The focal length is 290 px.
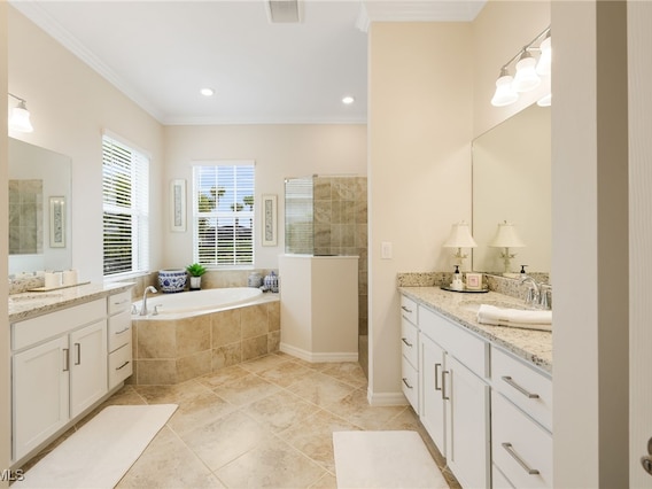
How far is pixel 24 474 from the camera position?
149 cm

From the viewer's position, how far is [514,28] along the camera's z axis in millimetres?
1862

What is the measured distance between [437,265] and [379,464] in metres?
1.38

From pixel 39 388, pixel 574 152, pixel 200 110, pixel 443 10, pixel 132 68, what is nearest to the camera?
pixel 574 152

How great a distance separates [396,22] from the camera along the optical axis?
7.39 ft

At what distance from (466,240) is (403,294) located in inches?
23.4

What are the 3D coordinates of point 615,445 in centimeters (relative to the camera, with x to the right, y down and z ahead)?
(49, 34, 52)

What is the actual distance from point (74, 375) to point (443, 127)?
313 cm

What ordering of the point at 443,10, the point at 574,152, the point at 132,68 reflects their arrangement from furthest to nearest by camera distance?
the point at 132,68, the point at 443,10, the point at 574,152

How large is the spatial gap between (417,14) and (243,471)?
325cm

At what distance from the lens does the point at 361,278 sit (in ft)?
12.3

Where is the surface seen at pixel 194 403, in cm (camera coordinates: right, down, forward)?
(-103, 124, 222)

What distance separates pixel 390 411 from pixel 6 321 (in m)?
2.21

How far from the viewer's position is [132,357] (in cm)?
251

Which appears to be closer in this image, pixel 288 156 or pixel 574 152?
pixel 574 152

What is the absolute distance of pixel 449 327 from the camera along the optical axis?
1521 mm

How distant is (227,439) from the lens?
72.0 inches

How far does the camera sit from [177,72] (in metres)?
2.98

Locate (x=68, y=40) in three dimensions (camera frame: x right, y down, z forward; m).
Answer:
(-2.21, -1.74, 2.39)

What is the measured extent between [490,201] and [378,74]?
1.26m

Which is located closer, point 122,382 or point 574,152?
point 574,152

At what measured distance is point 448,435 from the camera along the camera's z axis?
1524 mm
